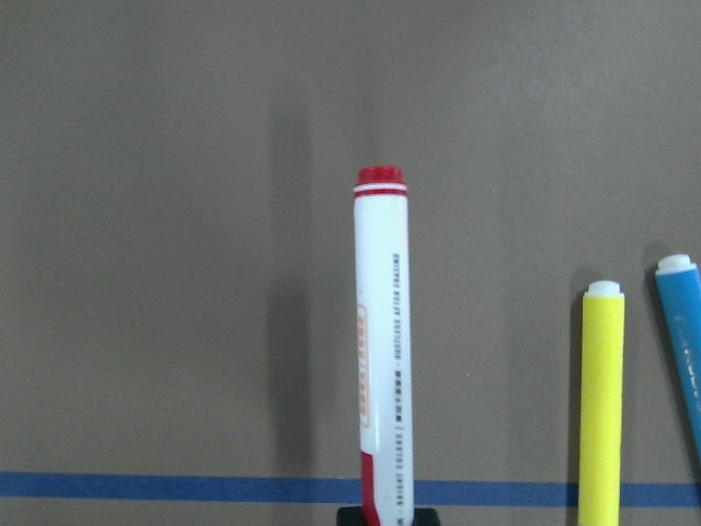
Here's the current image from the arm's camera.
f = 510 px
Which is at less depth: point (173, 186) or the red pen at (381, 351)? The red pen at (381, 351)
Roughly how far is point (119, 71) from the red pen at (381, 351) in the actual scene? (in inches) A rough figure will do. ~7 inches
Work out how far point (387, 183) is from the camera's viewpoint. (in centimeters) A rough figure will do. ~13 centimeters
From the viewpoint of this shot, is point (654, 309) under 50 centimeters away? Yes
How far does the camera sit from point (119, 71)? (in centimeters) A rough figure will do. ~21 centimeters
